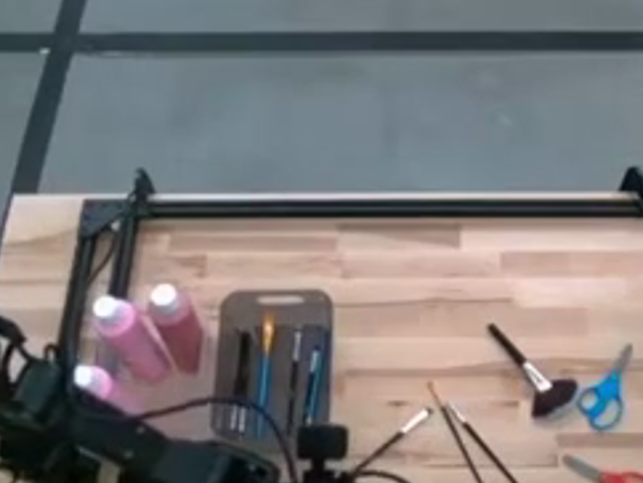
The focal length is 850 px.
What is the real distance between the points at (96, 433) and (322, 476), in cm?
29.1
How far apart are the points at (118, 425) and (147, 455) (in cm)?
3.9
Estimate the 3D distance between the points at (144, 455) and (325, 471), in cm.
24.1
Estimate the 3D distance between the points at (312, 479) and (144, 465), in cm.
23.3
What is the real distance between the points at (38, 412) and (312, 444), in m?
0.329
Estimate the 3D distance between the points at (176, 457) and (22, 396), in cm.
14.9
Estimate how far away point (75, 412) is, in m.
0.696
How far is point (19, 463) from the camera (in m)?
0.887
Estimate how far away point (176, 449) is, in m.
0.767
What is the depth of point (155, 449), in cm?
75.1
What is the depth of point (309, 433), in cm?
94.2
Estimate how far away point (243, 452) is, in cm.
82.1
